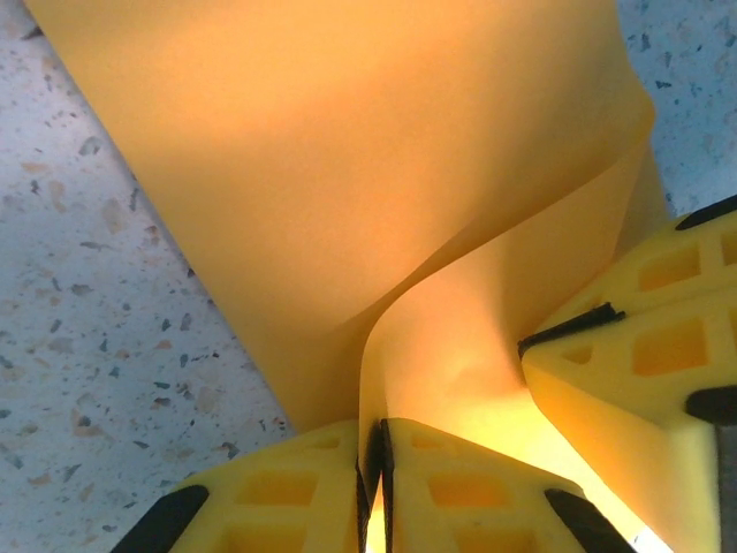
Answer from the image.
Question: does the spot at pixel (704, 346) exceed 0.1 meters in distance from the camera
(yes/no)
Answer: no

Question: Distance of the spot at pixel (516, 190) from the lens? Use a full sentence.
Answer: From where the picture was taken, the spot at pixel (516, 190) is about 0.092 meters away.

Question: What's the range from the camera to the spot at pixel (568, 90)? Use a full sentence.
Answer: From the viewpoint of this photo, the spot at pixel (568, 90) is 0.091 meters away.

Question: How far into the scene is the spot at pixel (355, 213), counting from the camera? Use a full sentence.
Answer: From the viewpoint of this photo, the spot at pixel (355, 213) is 0.084 meters away.

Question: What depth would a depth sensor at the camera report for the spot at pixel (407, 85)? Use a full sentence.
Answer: The camera's distance to the spot at pixel (407, 85) comes out to 0.082 meters.

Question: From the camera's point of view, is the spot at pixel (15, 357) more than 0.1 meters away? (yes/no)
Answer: no

